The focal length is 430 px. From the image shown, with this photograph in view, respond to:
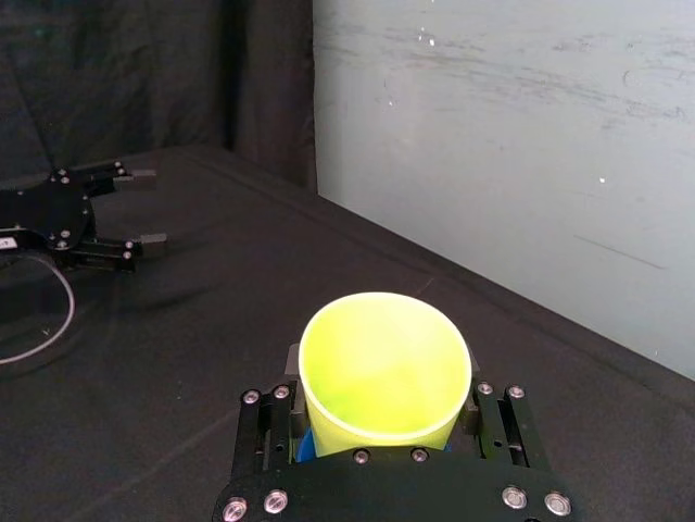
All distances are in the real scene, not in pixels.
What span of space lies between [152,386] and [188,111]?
59.4 centimetres

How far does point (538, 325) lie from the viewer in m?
0.38

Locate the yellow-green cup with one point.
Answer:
(380, 369)

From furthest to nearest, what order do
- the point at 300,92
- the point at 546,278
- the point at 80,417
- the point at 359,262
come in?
the point at 300,92 > the point at 546,278 > the point at 359,262 > the point at 80,417

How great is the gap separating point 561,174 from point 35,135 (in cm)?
78.0

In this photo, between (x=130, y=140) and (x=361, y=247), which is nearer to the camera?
(x=361, y=247)

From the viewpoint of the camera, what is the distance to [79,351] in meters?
0.35

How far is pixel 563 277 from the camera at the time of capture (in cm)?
66.2

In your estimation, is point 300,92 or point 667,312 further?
point 300,92

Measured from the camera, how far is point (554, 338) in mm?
368

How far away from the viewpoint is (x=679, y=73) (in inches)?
18.48

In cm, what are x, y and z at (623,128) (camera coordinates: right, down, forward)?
(33.8, -17.3, 52.7)

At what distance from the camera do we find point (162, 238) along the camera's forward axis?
1.069 ft

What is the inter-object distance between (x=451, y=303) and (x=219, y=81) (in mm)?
615

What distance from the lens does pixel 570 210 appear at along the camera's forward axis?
0.61m

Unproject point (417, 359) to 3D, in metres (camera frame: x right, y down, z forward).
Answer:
(0.028, 0.039, 0.183)

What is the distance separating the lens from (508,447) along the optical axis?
0.474 ft

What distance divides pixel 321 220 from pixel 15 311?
33.0 centimetres
